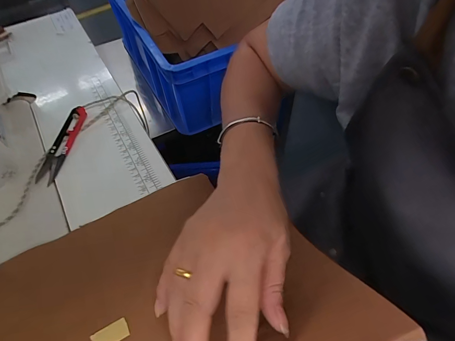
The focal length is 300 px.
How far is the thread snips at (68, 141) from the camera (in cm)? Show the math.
Edges: (77, 106), (36, 183)
Physical size ≈ 9.9 cm
Size in pixels = sqrt((77 - 36)^2 + (183 - 106)^2) = 87 px
Distance = focal length * physical size / size in pixels = 300 * 9.9 / 87 = 34.1 cm
